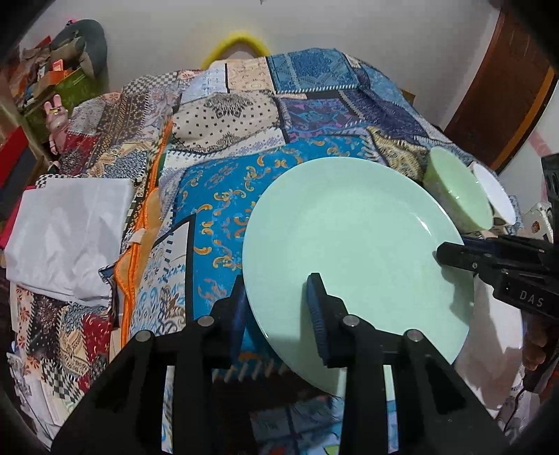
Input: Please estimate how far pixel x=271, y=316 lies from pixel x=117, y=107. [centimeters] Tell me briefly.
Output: Roughly 83.5 cm in a straight line.
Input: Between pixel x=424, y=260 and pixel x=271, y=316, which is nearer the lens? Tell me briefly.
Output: The closer one is pixel x=271, y=316.
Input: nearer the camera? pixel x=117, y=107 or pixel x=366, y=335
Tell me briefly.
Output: pixel x=366, y=335
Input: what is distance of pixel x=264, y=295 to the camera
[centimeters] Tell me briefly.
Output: 10.9 cm, roughly.
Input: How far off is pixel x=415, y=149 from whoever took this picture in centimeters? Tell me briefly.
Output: Pixel x=415, y=149 sits about 27.8 cm away.
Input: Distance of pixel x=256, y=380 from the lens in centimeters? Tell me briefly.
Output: It's 12.3 cm away.
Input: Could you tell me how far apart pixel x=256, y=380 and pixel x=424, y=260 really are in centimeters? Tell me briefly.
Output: The distance is about 15.5 cm.
